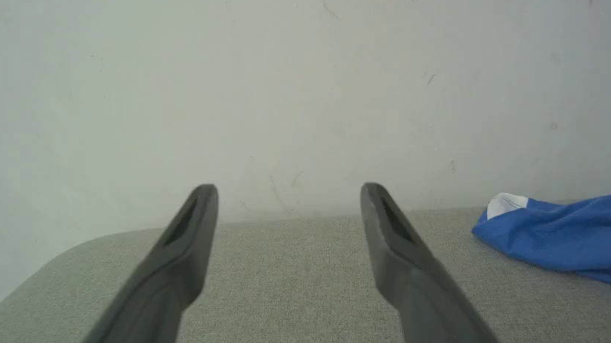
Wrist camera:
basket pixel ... basket not found
depth of the pale wall at column 274, row 32 ... 42.2 cm
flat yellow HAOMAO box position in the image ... not visible
